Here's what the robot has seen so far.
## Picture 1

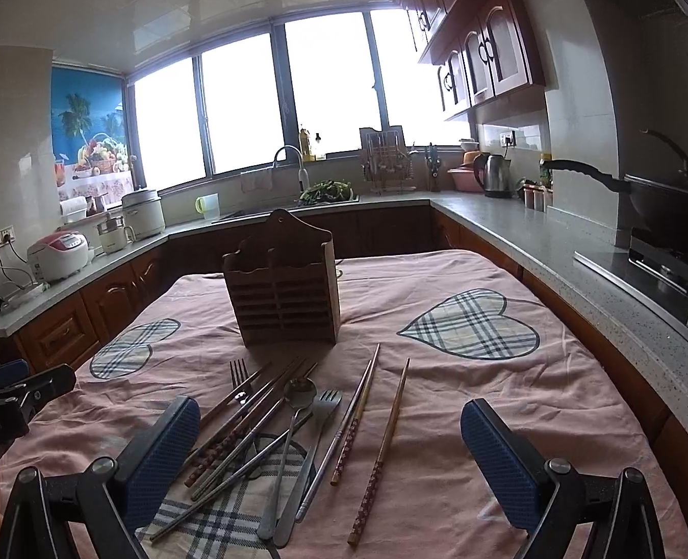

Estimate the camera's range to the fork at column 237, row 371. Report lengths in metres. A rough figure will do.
The distance between the lens and the fork at column 237, row 371 is 0.38 m.
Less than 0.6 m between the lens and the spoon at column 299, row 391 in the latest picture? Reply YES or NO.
YES
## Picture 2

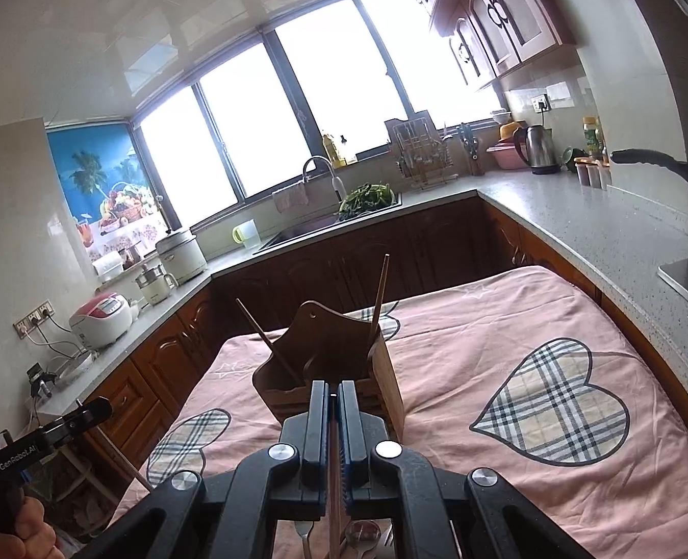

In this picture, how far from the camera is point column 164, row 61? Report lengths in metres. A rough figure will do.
The picture puts point column 164, row 61 at a depth of 1.51 m.
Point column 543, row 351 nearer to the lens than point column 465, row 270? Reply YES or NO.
YES
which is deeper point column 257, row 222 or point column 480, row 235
Seen from the camera, of point column 257, row 222 and point column 480, row 235 the further one is point column 257, row 222.
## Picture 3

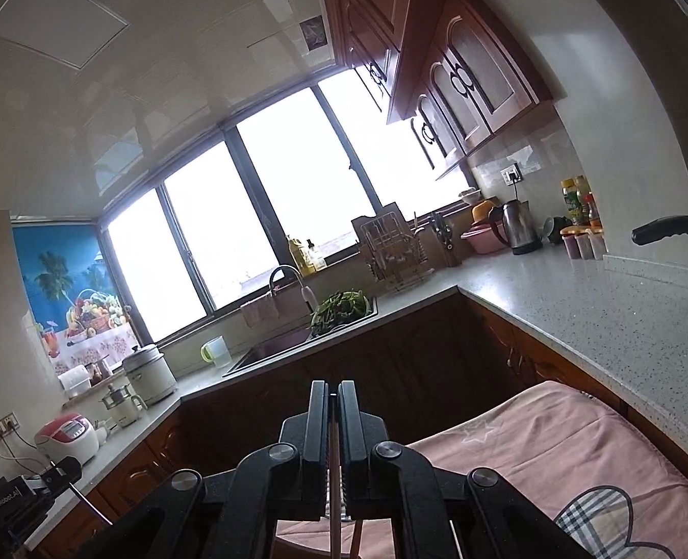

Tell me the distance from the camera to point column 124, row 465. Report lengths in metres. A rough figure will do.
In camera coordinates, point column 124, row 465 has a depth of 0.84 m.
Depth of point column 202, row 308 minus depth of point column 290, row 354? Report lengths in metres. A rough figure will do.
The additional distance from the camera to point column 202, row 308, beyond point column 290, row 354, is 0.80 m.
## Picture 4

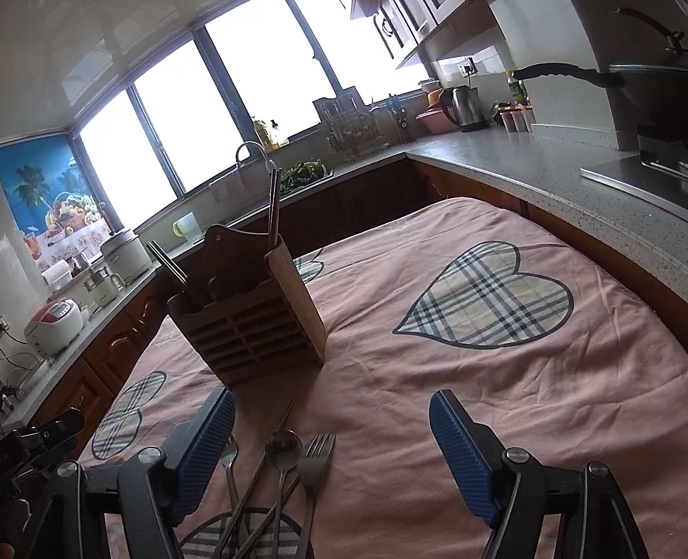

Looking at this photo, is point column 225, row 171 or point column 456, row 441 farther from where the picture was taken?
Of point column 225, row 171 and point column 456, row 441, the one farther from the camera is point column 225, row 171.
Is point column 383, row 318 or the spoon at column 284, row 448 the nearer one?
Of point column 383, row 318 and the spoon at column 284, row 448, the camera is closer to the spoon at column 284, row 448.
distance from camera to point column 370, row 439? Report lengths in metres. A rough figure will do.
The camera is separated from point column 370, row 439 by 0.23 m.
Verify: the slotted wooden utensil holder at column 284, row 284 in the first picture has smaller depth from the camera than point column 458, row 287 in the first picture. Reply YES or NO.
YES
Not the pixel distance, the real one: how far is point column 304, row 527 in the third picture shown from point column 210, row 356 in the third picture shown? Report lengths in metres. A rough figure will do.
The vector from point column 304, row 527 in the third picture shown to point column 210, row 356 in the third picture shown has a length of 1.46 m.
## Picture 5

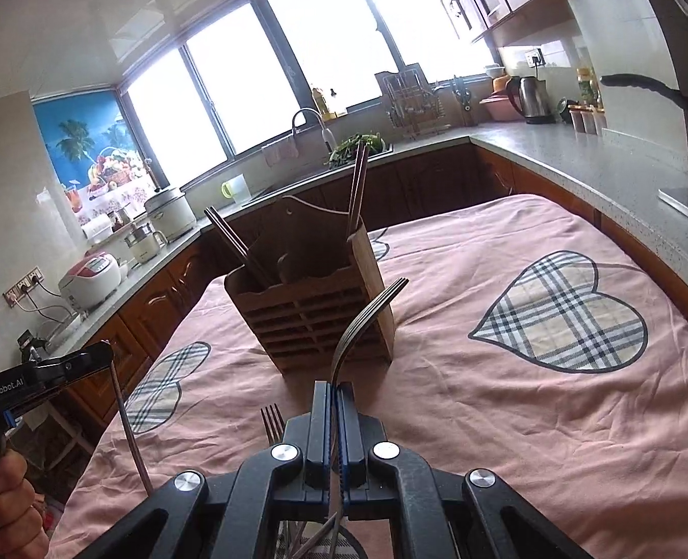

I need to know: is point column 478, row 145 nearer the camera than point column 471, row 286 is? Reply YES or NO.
NO
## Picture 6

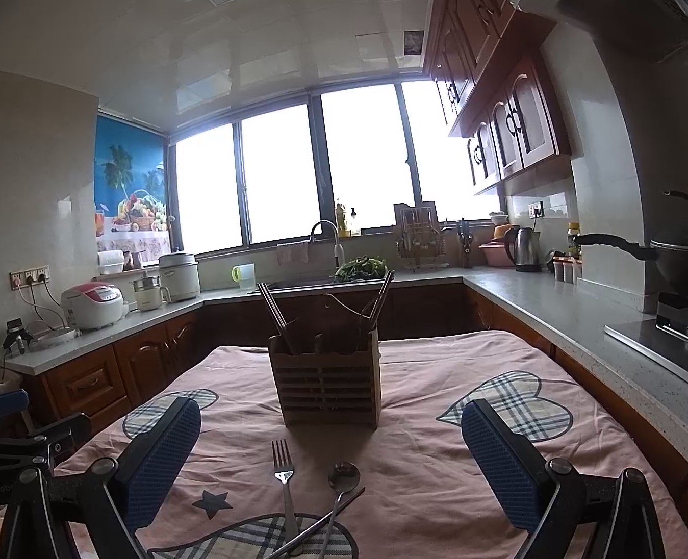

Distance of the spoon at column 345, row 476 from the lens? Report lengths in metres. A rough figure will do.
Relative to the camera, the spoon at column 345, row 476 sits at a depth of 0.29 m.
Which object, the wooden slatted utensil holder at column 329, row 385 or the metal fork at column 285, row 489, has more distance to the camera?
Between the wooden slatted utensil holder at column 329, row 385 and the metal fork at column 285, row 489, the more distant from the lens is the wooden slatted utensil holder.
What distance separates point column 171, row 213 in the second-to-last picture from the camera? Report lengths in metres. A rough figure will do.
The range from the camera to point column 171, row 213 in the second-to-last picture is 1.60 m.
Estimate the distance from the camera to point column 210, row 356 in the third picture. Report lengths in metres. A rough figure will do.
The range from the camera to point column 210, row 356 in the third picture is 1.65 m.
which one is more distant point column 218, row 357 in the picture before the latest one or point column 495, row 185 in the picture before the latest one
Of the two, point column 218, row 357 in the picture before the latest one and point column 495, row 185 in the picture before the latest one, the farther is point column 495, row 185 in the picture before the latest one.
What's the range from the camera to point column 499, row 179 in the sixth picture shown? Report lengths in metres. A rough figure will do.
The depth of point column 499, row 179 in the sixth picture shown is 1.42 m.
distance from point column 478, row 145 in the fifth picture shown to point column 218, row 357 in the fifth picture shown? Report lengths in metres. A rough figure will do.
The vector from point column 478, row 145 in the fifth picture shown to point column 218, row 357 in the fifth picture shown has a length of 1.15 m.
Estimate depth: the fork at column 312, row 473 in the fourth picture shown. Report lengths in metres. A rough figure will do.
The fork at column 312, row 473 in the fourth picture shown has a depth from the camera of 0.21 m.
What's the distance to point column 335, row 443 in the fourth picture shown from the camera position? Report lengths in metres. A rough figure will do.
Point column 335, row 443 in the fourth picture shown appears at a camera distance of 0.24 m.
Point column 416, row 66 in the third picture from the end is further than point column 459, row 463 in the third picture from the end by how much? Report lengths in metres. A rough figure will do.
The range offset of point column 416, row 66 in the third picture from the end beyond point column 459, row 463 in the third picture from the end is 1.64 m.
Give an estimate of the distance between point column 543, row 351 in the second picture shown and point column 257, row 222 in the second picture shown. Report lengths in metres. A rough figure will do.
In the real scene, point column 543, row 351 in the second picture shown and point column 257, row 222 in the second picture shown are separated by 1.96 m, point to point.
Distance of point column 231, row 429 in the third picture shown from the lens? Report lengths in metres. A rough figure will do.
The range from the camera to point column 231, row 429 in the third picture shown is 1.37 m.
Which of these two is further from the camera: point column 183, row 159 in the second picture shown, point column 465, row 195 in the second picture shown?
Of the pair point column 183, row 159 in the second picture shown and point column 465, row 195 in the second picture shown, the one farther out is point column 183, row 159 in the second picture shown.
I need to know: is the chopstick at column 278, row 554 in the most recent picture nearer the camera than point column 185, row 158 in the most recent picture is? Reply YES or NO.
YES
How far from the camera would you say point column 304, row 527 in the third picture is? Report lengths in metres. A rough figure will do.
Along the camera's viewing axis, point column 304, row 527 in the third picture is 0.37 m out.
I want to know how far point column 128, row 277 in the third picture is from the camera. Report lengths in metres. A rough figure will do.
The depth of point column 128, row 277 in the third picture is 2.12 m.
